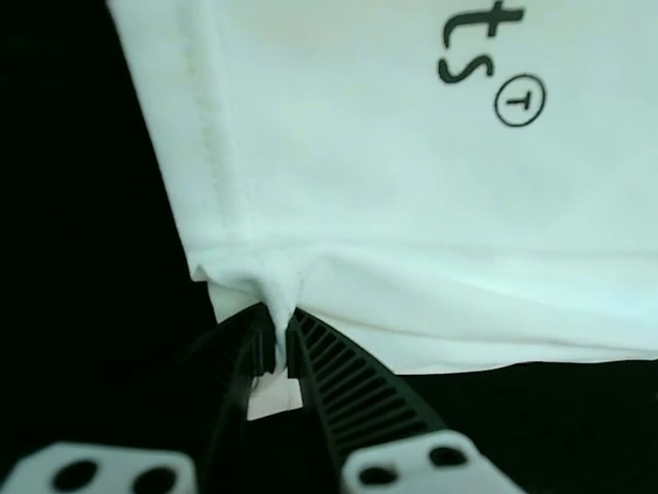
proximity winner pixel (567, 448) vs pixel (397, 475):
pixel (397, 475)
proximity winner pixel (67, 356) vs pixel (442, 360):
pixel (67, 356)
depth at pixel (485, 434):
163 mm
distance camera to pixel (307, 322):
153 mm
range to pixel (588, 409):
159 mm
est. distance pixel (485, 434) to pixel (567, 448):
31 mm
